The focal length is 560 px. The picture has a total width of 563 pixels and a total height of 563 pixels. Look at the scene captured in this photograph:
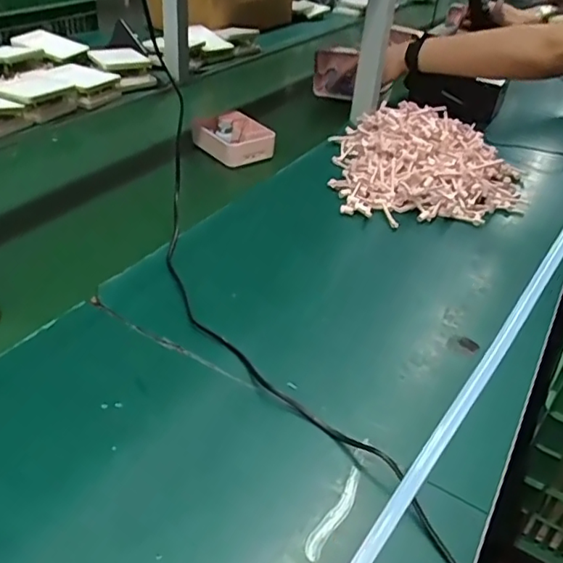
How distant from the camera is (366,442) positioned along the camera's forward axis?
48.5 cm

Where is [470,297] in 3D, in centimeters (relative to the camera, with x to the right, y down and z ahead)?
(22.3, 1.8, 65.7)

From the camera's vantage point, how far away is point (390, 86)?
1183 mm

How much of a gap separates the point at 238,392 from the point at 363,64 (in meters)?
0.703

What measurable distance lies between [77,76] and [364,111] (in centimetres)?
54.4

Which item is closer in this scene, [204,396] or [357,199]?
[204,396]

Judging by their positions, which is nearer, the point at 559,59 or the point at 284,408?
the point at 284,408

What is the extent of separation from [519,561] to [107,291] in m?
0.673

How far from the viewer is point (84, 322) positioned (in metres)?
0.574

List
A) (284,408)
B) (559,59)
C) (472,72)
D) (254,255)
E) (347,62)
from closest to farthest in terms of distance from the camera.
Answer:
(284,408)
(254,255)
(559,59)
(472,72)
(347,62)

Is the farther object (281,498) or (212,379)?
(212,379)

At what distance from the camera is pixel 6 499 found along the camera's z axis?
40.8 cm

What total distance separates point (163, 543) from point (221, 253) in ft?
1.130

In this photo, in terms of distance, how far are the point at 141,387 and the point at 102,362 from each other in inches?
2.00

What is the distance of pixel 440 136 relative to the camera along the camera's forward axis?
915mm

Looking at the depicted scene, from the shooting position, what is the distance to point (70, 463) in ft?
1.424

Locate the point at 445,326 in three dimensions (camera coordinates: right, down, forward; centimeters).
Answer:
(18.2, 5.0, 61.8)

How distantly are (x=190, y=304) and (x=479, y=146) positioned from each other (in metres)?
0.572

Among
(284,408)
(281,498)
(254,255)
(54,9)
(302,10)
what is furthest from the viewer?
(302,10)

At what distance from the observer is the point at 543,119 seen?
1263 mm

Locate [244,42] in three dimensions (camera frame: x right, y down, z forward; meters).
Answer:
(-0.093, -0.607, 1.417)

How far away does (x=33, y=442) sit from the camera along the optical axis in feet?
1.467

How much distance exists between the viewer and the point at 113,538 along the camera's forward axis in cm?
39.5
